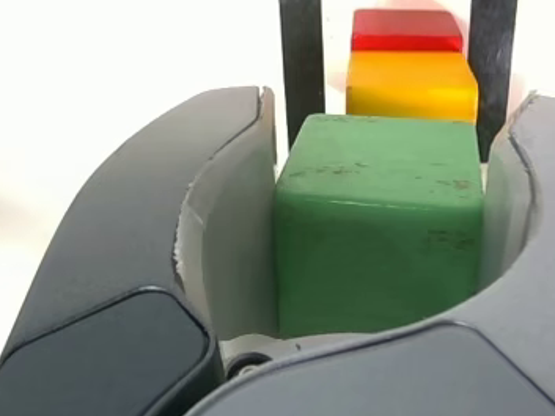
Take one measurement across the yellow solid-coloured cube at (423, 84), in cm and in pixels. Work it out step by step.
Physical size ≈ 4.0 cm
Edges: (348, 79), (477, 88)
Size in the image = √((477 − 348)² + (88 − 79)²) = 129 px
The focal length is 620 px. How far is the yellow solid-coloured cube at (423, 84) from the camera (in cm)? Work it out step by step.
Depth = focal length × physical size ÷ size in the image = 620 × 4.0 ÷ 129 = 19.2 cm
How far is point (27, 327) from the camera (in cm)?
7.2
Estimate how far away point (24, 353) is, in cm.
6.8
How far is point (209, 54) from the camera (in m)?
0.276
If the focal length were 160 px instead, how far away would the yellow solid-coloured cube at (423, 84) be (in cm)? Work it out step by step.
Depth = focal length × physical size ÷ size in the image = 160 × 4.0 ÷ 129 = 5.0 cm
